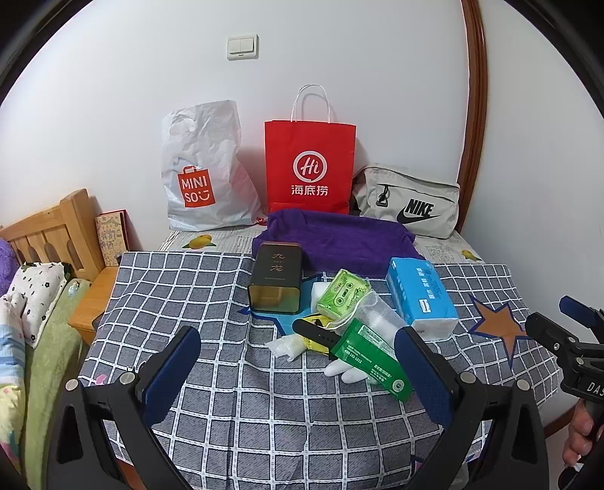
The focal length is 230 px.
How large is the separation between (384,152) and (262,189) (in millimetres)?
413

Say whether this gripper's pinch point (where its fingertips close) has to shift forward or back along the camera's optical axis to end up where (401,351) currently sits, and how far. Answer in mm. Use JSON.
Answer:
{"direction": "back", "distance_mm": 34}

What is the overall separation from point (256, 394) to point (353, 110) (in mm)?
735

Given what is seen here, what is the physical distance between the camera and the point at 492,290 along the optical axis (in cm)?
41.5

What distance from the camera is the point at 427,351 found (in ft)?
0.26

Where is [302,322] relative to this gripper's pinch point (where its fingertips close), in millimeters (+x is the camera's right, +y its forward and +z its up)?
(6, 169, -45)

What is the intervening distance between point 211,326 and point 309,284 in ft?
0.63

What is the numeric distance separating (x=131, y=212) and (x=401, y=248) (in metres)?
0.91

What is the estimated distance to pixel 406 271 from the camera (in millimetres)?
380

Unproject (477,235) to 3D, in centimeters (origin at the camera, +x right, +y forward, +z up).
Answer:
(67.5, 68.0, 10.1)

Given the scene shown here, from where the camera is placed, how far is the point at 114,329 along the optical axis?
0.30 meters

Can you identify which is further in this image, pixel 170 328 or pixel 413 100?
pixel 413 100

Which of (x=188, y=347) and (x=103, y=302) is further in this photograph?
(x=103, y=302)

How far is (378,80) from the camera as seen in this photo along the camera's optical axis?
0.52 m

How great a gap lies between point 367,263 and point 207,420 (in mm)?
380

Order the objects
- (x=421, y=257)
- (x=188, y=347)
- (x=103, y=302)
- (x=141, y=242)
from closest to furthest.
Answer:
(x=188, y=347) < (x=421, y=257) < (x=103, y=302) < (x=141, y=242)

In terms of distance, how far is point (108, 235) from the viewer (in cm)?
67.3

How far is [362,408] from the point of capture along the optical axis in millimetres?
242

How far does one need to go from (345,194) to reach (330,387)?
48.8cm

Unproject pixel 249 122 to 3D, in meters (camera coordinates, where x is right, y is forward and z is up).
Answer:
(-0.144, 0.583, 0.412)

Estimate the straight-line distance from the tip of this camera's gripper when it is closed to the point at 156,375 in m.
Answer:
0.08

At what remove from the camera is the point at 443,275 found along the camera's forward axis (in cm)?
45.3

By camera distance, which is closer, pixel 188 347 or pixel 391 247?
pixel 188 347

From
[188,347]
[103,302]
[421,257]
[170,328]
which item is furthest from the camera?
[103,302]

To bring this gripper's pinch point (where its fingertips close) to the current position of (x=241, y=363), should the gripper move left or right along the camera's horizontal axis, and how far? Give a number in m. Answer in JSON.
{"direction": "left", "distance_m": 0.074}

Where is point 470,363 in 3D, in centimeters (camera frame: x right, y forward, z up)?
(26.2, 25.6, -15.4)

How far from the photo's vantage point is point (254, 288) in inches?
13.51
